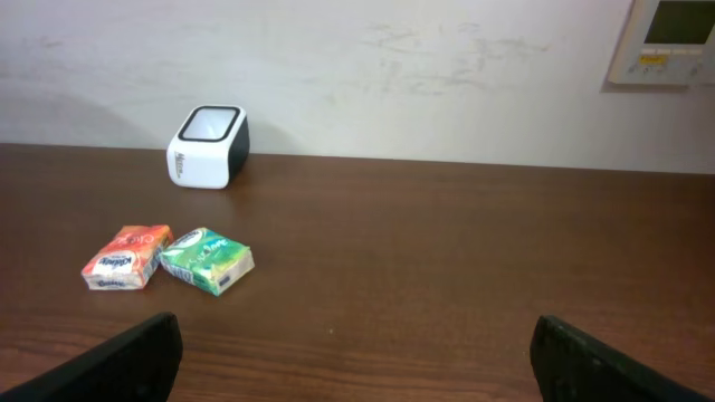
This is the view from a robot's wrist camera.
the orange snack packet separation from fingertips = 322 millimetres
